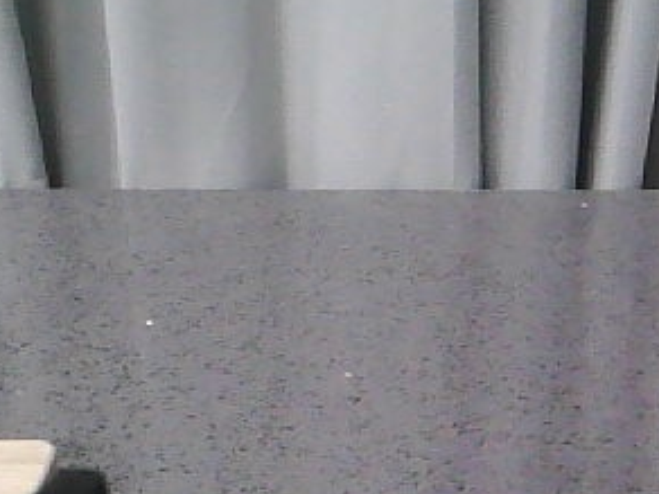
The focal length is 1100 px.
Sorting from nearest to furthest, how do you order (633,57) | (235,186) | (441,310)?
1. (441,310)
2. (633,57)
3. (235,186)

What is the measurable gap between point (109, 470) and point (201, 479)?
4.0 cm

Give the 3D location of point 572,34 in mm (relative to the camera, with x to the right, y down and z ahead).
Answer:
(160, -140, 719)

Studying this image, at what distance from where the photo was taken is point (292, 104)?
0.757 m

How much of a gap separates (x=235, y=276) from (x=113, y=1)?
20.0 cm

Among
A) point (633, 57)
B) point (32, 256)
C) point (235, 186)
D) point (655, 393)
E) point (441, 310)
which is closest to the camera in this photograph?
point (655, 393)

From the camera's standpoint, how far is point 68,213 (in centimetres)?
73.1

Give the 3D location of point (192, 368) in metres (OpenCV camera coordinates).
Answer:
(-0.066, 0.060, 0.549)

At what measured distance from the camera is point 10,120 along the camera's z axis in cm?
74.9

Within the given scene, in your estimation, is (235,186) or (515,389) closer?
(515,389)

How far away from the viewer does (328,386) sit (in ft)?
1.741

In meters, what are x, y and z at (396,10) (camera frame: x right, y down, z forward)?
(0.043, -0.153, 0.712)

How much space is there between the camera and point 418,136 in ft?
2.456

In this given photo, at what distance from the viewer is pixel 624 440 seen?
483 millimetres

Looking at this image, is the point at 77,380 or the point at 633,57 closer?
the point at 77,380

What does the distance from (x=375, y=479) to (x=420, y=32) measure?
1.140 feet

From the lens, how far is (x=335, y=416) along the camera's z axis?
50.8 centimetres

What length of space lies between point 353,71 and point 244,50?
0.072 m

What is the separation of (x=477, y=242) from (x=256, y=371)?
0.195m

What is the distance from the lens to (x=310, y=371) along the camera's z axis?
54.4 cm

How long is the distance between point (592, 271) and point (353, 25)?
227 mm

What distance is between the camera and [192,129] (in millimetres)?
753
